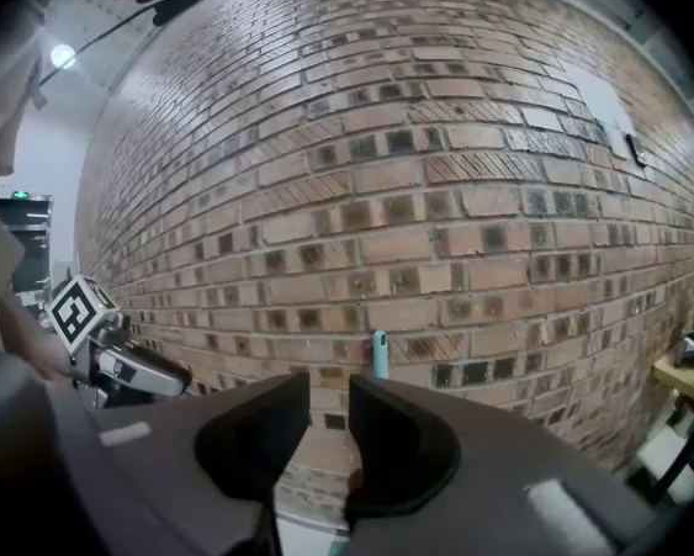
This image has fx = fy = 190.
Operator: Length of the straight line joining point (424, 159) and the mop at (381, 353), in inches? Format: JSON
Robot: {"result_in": 13.4}
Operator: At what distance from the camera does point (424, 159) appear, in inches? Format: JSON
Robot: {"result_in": 11.2}
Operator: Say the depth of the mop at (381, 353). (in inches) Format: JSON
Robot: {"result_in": 12.0}
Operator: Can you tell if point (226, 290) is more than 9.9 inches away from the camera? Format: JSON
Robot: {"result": true}
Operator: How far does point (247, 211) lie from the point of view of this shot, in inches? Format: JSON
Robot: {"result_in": 14.1}
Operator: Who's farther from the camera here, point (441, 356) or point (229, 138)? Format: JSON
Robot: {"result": "point (229, 138)"}
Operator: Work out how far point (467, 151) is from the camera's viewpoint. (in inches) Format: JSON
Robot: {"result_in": 10.5}
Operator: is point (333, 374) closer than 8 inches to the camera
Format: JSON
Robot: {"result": false}
